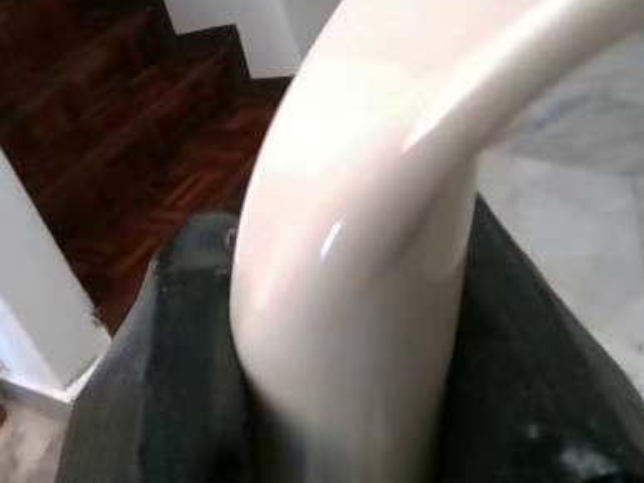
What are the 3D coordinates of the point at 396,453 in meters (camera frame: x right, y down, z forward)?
(0.007, 0.020, 0.065)

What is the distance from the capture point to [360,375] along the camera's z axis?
59 mm

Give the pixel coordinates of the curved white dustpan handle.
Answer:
(373, 137)

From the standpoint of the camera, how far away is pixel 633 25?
2.70 inches

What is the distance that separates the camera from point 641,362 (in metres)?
0.995

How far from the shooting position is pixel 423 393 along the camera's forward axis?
0.206 feet

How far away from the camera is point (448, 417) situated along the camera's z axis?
2.63 inches

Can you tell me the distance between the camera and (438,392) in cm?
6.5

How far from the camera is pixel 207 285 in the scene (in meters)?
0.067

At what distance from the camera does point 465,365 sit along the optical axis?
6.6cm
